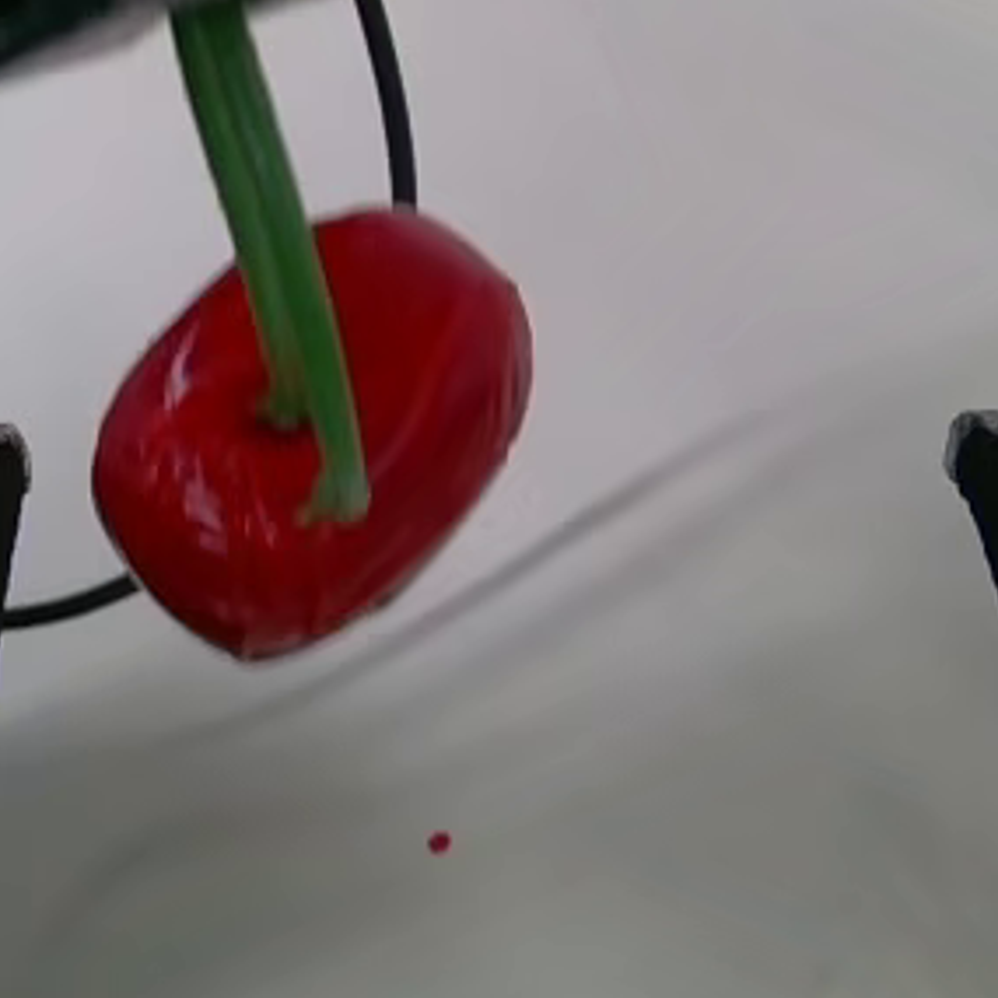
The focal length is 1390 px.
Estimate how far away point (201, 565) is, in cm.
8.6
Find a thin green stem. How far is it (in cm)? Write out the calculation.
Pixel: (257, 229)
Edges: (213, 6), (337, 520)
Span in pixels = √((337 - 213)² + (520 - 6)²) = 529 px
True span ≈ 3.2 cm
Distance from the camera = focal length · true span / span in pixels = 1390 · 3.2 / 529 = 8.4 cm
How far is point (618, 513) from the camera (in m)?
0.308
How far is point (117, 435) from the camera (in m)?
0.088
